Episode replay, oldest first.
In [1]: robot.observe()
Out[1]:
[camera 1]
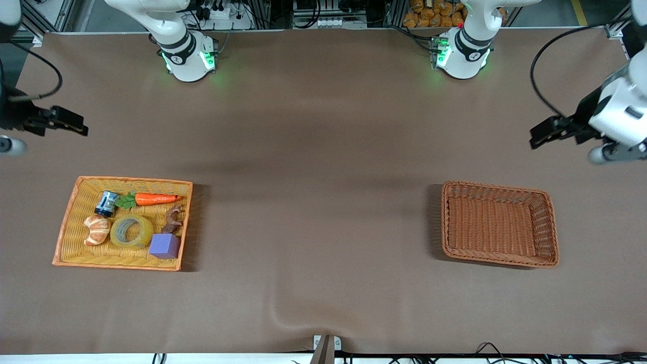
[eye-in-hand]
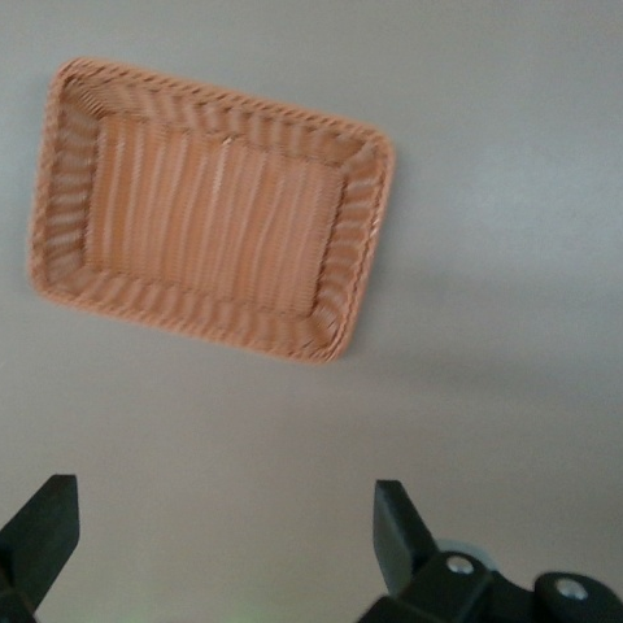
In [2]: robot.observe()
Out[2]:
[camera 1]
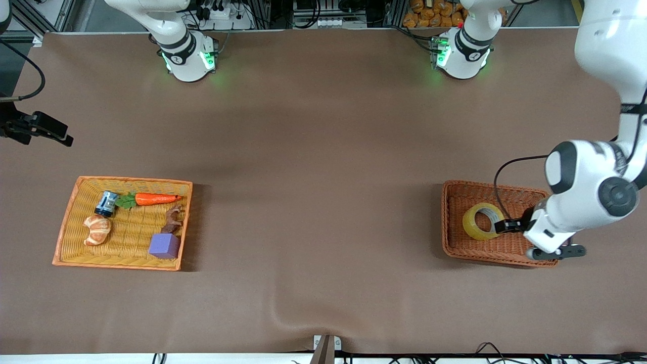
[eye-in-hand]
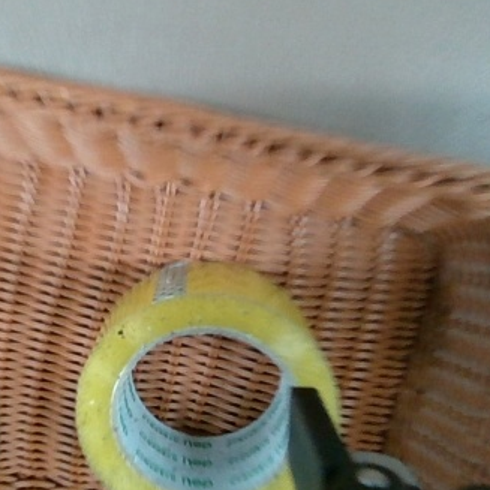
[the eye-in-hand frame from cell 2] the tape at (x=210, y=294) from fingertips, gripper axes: Right: 2.3 cm, up: 1.9 cm and forward: 7.9 cm
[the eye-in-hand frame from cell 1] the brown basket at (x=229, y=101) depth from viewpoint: 48.4 cm
